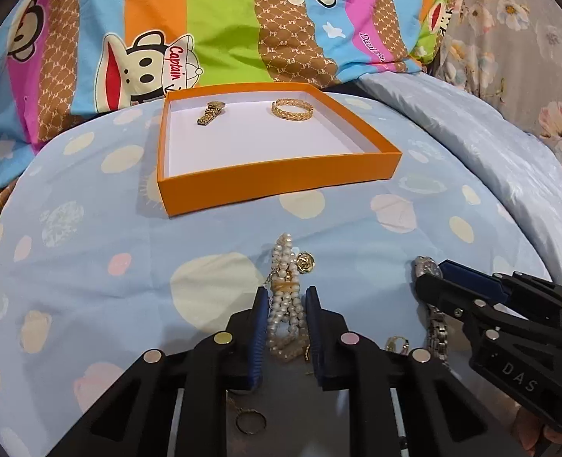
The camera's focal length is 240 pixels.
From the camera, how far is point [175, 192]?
13.9 centimeters.

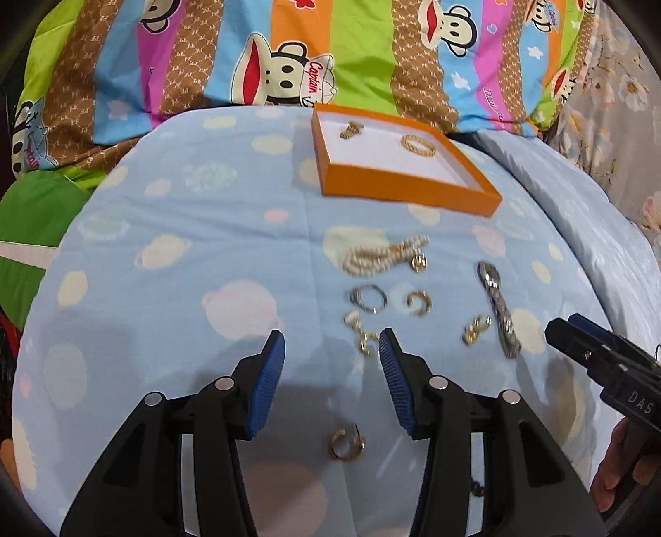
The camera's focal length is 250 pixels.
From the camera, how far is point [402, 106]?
46.2 centimeters.

